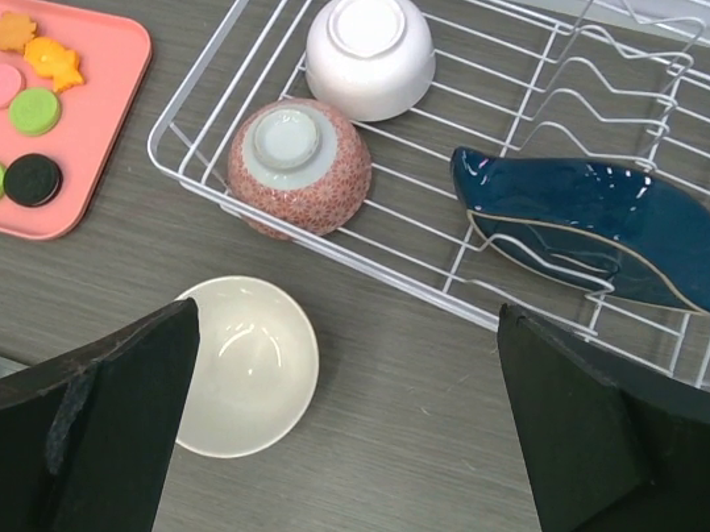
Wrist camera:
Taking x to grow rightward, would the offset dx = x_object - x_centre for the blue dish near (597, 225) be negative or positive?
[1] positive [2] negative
[1]
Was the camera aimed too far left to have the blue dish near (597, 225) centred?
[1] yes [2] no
[1]
